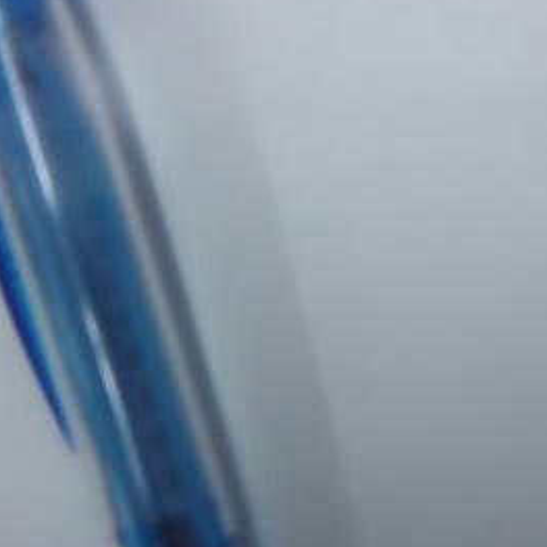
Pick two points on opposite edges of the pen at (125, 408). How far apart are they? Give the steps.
Physical size ≈ 1.5 cm
Endpoints: (63, 430), (209, 380)
Apparent size = √((209 − 63)² + (430 − 380)²) = 154 px
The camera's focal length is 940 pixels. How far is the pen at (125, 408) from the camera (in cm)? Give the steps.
Depth = focal length × physical size ÷ apparent size = 940 × 1.5 ÷ 154 = 9.2 cm
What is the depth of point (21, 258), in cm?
9.0
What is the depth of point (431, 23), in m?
0.09
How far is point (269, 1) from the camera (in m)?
0.09
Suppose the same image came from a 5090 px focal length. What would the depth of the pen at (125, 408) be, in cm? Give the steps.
Depth = focal length × physical size ÷ apparent size = 5090 × 1.5 ÷ 154 = 49.6 cm
